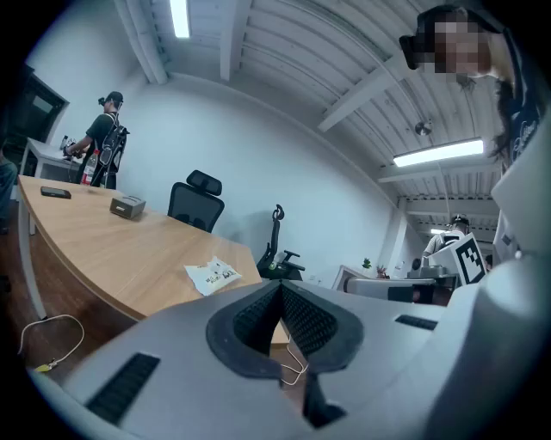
Looking at the pack at 213,276 and point 274,253, the camera sits closer to the pack at 213,276.
The distance between the lens and point 223,267 is 0.4 m.
Point 366,157 and point 378,253 differ in depth, and the closer of them is point 366,157.
distance from point 343,140 to point 223,267 is roughly 2.8 m
